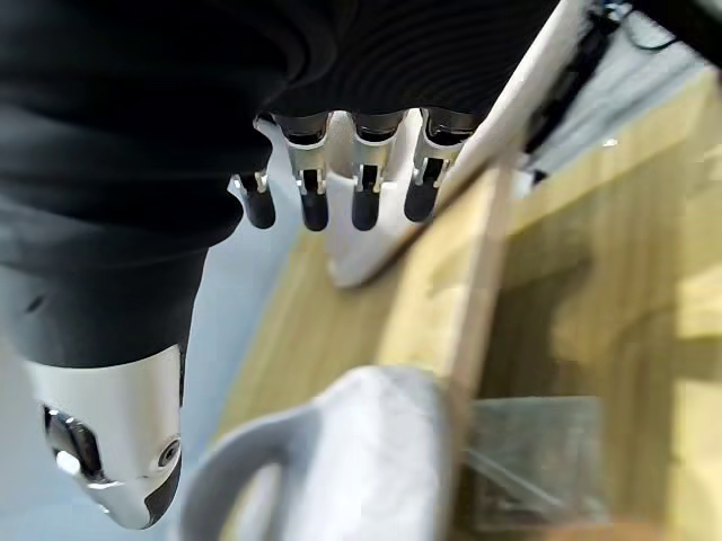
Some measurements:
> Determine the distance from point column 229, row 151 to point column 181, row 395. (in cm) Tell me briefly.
The distance from point column 229, row 151 to point column 181, row 395 is 5.5 cm.
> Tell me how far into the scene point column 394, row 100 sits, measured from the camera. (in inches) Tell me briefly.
The depth of point column 394, row 100 is 3.0 in.
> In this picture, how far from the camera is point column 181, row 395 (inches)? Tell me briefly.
The depth of point column 181, row 395 is 3.2 in.
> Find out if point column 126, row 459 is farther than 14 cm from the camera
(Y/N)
N
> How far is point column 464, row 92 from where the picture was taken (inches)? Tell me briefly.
From the lens, point column 464, row 92 is about 3.0 in away.
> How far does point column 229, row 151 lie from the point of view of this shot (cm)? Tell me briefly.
The z-distance from the camera to point column 229, row 151 is 5.4 cm.
